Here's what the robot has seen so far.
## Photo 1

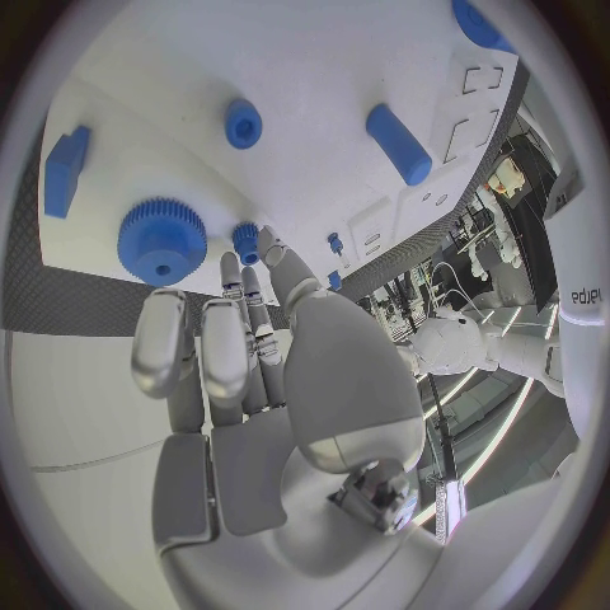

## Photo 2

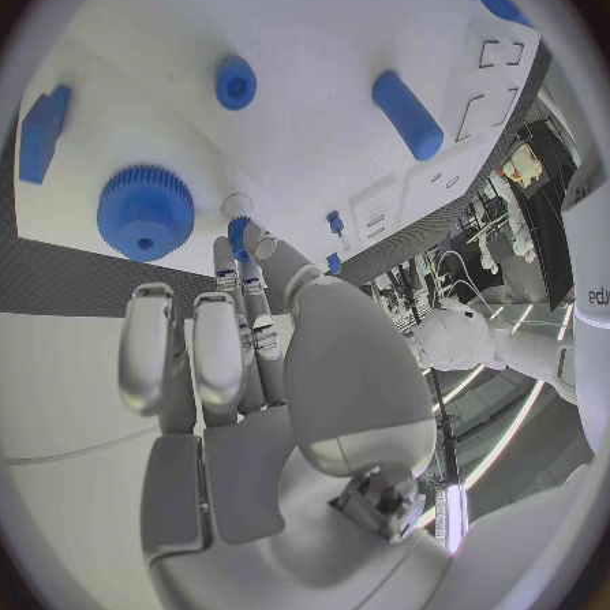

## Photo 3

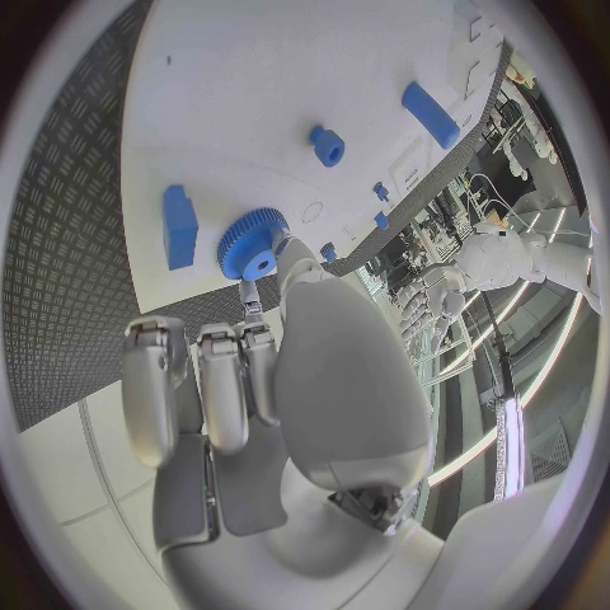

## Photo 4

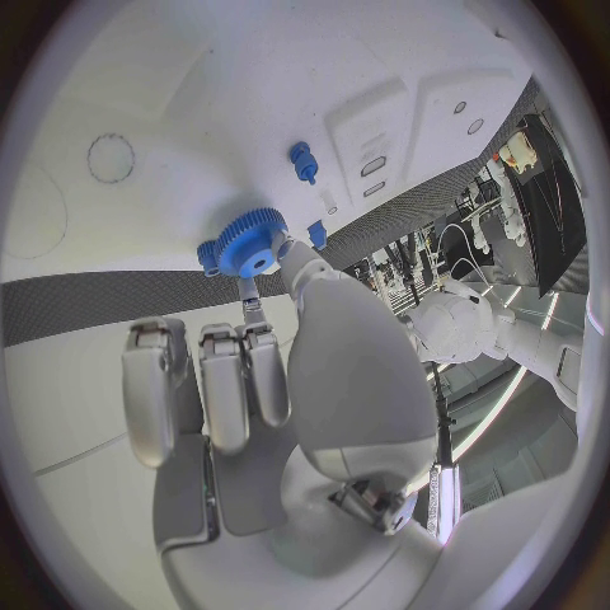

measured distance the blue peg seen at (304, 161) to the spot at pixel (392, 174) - 0.11 meters
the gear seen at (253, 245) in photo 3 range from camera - 0.11 meters
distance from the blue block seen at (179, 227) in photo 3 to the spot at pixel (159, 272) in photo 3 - 0.05 meters
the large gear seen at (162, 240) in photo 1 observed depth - 0.08 meters
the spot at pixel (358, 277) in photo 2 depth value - 0.51 meters
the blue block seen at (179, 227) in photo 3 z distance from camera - 0.05 meters
